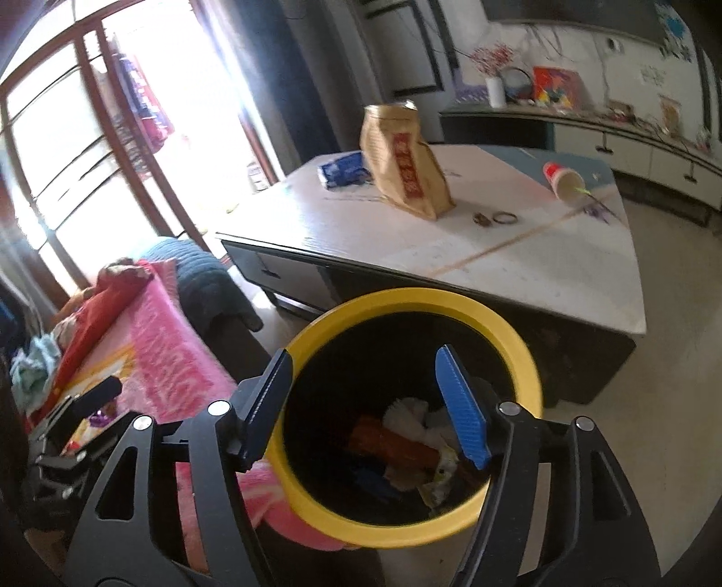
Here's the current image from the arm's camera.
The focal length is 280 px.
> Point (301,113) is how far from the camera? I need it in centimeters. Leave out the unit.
159.0
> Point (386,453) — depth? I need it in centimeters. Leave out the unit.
35.5
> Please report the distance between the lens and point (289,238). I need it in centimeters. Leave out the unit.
72.0
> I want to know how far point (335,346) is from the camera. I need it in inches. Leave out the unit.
13.0
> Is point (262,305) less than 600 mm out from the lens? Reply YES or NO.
NO
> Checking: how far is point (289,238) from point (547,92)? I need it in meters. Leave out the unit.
1.789
